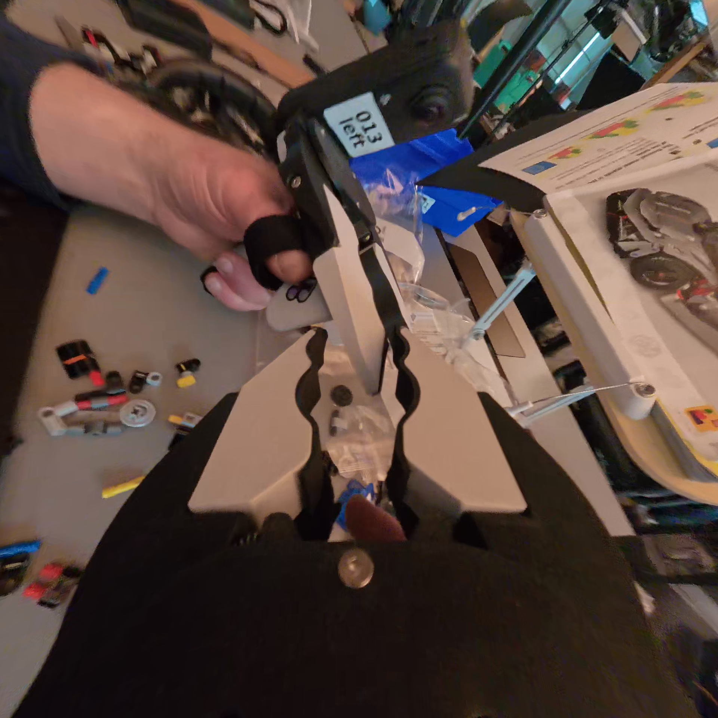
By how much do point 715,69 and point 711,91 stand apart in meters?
7.919

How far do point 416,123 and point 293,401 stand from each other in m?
0.180

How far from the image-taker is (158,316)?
0.235 metres

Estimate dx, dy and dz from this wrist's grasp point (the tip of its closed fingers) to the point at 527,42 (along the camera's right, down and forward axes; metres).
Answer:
(0.427, -0.787, 0.612)

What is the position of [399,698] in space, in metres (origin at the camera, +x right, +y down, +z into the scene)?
(0.005, 0.042, 0.037)

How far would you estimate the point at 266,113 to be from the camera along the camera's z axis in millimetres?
350

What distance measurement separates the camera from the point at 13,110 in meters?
0.161

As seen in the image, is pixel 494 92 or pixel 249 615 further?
pixel 494 92

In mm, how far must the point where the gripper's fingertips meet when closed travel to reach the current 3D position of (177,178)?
136

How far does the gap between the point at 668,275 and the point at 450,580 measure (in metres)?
0.322

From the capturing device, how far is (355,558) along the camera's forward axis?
5.2 centimetres

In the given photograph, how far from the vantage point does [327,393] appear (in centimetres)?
28.3

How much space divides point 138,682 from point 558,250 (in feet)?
1.131

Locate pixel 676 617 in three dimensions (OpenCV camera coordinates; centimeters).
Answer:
(31.8, 25.9, 30.2)

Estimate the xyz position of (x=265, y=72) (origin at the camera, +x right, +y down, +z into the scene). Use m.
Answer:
(-0.161, -0.493, 0.519)

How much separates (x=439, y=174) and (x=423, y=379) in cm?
46.6

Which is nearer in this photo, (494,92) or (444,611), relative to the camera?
(444,611)

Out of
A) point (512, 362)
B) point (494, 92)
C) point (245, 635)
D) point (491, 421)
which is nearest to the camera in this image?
point (245, 635)

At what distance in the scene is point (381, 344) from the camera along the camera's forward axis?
0.136m

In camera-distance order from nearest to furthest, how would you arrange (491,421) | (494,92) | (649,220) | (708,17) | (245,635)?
(245,635) → (491,421) → (649,220) → (494,92) → (708,17)

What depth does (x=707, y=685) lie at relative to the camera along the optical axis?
0.925ft

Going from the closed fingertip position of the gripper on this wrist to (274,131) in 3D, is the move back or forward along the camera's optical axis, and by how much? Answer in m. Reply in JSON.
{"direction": "forward", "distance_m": 0.038}

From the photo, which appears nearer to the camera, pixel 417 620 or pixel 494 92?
pixel 417 620

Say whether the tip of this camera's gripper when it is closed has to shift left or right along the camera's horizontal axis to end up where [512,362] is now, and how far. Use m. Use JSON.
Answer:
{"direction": "right", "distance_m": 0.258}

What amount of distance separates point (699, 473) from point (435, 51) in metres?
0.285

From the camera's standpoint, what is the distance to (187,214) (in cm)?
18.5

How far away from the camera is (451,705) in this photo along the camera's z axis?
0.121ft
